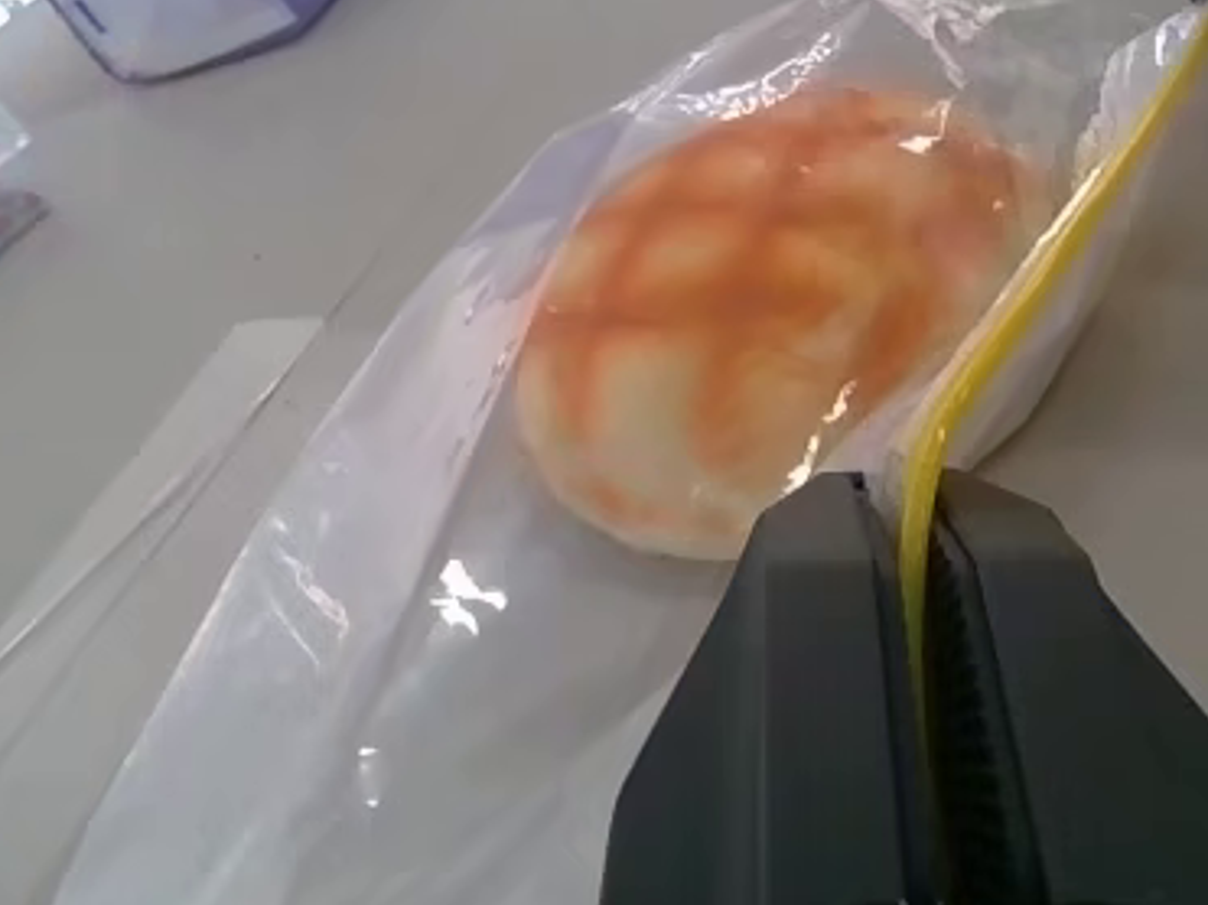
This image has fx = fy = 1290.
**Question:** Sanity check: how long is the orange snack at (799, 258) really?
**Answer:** 9.2 centimetres.

